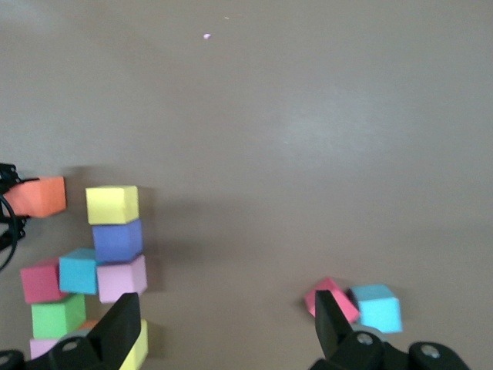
Since the yellow block at 112,204 won't move, the light blue block at 375,301 must go to the left in the image to meet it.
The side of the image the orange block at 38,198 must move toward to reach the light blue block at 375,301 is the right.
In the image, the purple block at 117,242 is, relative to the light blue block at 375,301, on the left.
For the red block at 40,277 versus the yellow block at 112,204 in the camera frame, the vertical direction is down.
In the frame, the light blue block at 375,301 relative to the green block at 55,319 is on the right.
In image terms, the vertical direction the purple block at 117,242 must move to reach the light blue block at 375,301 is down.
from the camera's view, the purple block at 117,242 is, relative to the red block at 40,277, on the right.
